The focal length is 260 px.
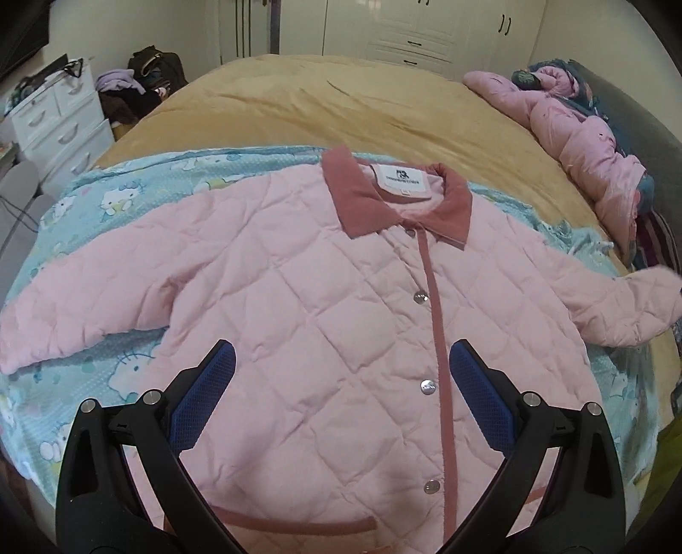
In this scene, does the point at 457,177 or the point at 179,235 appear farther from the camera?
the point at 457,177

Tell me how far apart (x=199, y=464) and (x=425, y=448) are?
7.44 inches

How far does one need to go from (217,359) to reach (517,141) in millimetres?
1076

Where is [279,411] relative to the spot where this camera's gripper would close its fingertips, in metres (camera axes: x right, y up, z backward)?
(-0.050, -0.080, -0.059)

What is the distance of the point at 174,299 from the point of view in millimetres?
228

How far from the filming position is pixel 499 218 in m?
0.370

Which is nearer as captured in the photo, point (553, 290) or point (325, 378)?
point (325, 378)

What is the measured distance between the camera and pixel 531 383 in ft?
0.703

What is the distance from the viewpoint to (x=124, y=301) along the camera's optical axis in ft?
0.665

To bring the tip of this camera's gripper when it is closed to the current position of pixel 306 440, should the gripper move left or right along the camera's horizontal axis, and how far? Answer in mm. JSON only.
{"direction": "left", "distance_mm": 27}

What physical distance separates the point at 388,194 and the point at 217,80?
0.939 m

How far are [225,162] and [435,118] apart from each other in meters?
0.616

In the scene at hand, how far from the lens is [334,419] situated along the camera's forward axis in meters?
0.192

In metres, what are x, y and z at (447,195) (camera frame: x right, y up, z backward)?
(0.159, 0.113, -0.357)

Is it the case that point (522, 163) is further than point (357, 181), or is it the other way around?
point (522, 163)

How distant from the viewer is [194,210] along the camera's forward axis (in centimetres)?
29.0

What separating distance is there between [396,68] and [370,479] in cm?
159.8

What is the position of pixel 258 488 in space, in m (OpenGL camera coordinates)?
(-0.063, -0.168, -0.144)

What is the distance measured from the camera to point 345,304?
26.0 cm

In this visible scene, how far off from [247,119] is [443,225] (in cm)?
50.8

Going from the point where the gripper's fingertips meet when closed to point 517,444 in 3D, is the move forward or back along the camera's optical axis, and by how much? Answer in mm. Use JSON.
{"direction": "back", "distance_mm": 85}

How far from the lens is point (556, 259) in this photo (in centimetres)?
33.1

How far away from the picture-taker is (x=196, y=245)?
0.259 metres

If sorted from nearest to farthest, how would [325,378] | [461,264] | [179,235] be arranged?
[325,378]
[179,235]
[461,264]

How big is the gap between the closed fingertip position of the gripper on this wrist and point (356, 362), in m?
0.110

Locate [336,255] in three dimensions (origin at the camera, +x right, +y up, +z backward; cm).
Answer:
(-0.4, 1.8, -29.2)

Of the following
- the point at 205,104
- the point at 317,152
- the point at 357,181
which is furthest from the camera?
the point at 205,104
